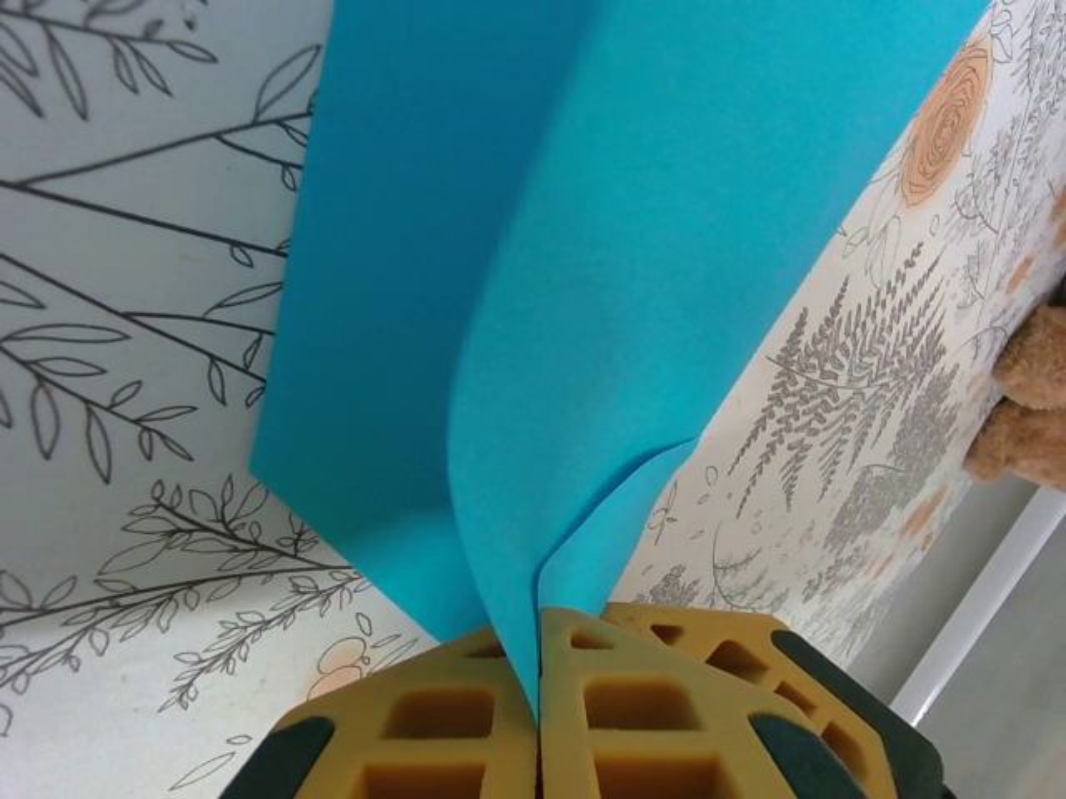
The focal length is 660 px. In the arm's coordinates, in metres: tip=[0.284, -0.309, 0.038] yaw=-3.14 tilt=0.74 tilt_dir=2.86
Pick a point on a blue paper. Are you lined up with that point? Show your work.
Blue paper: at (483, 125)
Spot straight below the gripper: (430, 536)
Error right in the image ≈ 0.007 m
Error up in the image ≈ 0.067 m
Image right, in the arm's axes = (cos(yaw), sin(yaw)) = (cos(-3.14), sin(-3.14)) = (-1.000, -0.002)
Image up, in the arm's axes = (-sin(yaw), cos(yaw)) = (0.002, -1.000)
Move = error right · image right + error up · image up = 0.007 · (-1.000, -0.002) + 0.067 · (0.002, -1.000) = (-0.007, -0.067) m
Target = tip + move = (0.284, -0.309) + (-0.007, -0.067) = (0.277, -0.376) m
Length of the move = √((-0.007)² + (-0.067)²) = 0.067 m
Lined up (within 0.02 m)? 0.067 ≥ 0.02, so no
